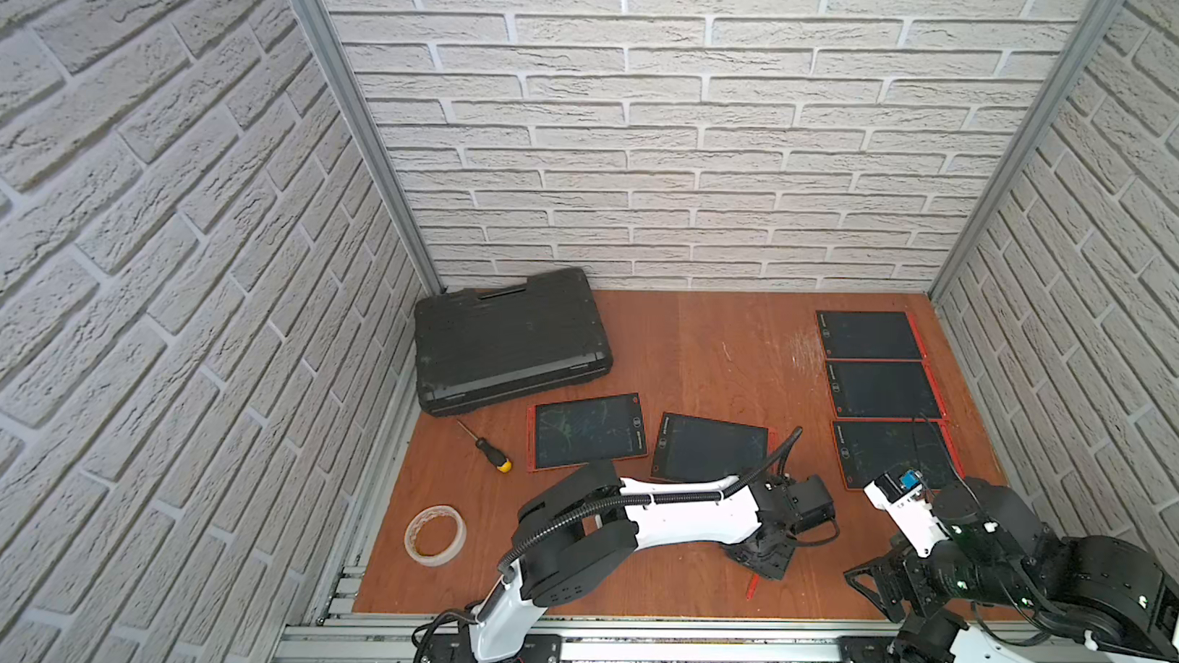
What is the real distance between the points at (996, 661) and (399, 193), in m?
1.21
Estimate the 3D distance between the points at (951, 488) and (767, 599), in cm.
41.5
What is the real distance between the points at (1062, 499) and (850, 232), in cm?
62.8
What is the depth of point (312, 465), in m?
0.83
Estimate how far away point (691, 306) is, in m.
1.21
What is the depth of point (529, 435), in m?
0.99
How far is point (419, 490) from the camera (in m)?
0.92
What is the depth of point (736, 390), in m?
1.06
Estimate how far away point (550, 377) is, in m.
1.01
